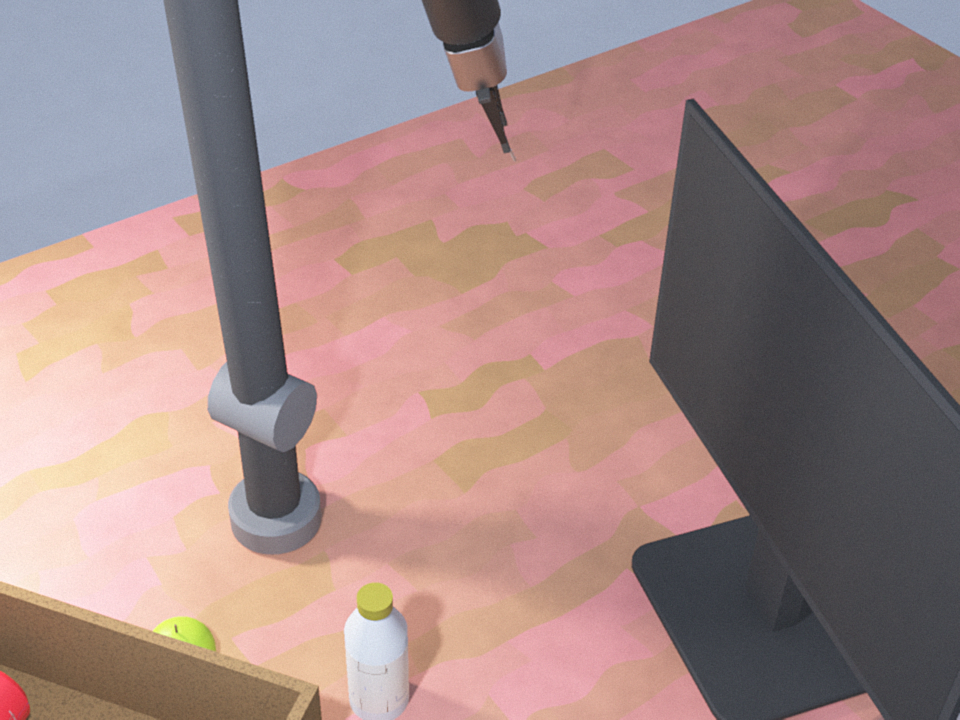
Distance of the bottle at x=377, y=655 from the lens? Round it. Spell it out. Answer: One hundred seventeen centimetres.
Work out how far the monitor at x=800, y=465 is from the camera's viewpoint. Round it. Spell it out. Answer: One hundred sixteen centimetres.
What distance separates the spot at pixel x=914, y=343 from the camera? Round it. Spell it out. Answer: One hundred sixty-three centimetres.
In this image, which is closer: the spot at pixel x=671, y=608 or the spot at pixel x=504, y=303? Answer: The spot at pixel x=671, y=608.
